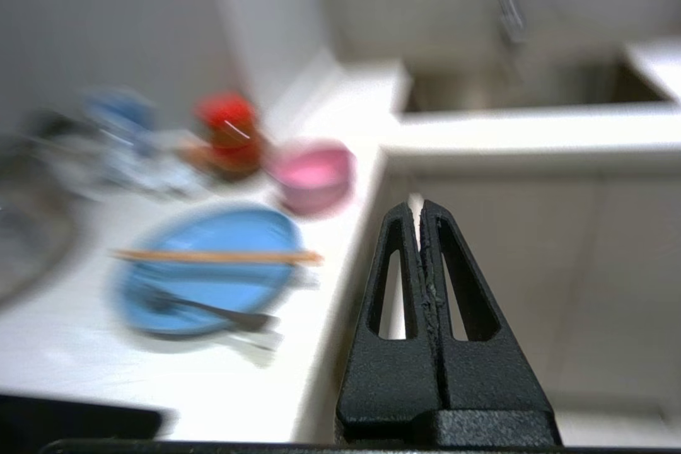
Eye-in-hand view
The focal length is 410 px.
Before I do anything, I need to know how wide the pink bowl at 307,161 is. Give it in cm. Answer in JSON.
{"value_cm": 10.9}
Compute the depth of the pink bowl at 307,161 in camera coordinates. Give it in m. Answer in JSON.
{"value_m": 0.624}
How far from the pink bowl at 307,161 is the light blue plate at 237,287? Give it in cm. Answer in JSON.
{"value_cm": 24.2}
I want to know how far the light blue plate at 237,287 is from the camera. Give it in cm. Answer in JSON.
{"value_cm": 45.7}
